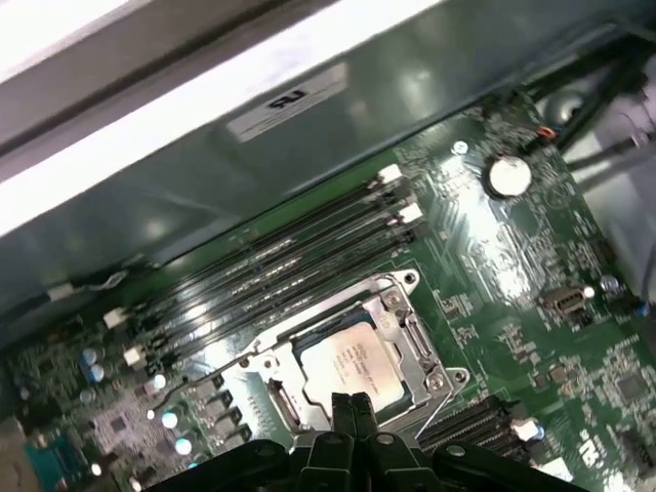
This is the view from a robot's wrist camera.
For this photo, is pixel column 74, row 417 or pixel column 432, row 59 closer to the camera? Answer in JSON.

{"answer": "pixel column 432, row 59"}

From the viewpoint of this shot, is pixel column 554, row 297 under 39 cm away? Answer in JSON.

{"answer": true}

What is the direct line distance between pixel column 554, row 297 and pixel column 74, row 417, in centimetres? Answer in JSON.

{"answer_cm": 25.2}

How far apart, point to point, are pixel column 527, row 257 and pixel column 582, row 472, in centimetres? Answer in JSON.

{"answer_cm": 11.2}

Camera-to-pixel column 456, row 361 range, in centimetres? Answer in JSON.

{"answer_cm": 20.4}

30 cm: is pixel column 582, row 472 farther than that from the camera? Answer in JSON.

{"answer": false}

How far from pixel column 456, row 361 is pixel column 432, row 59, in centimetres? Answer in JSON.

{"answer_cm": 14.6}

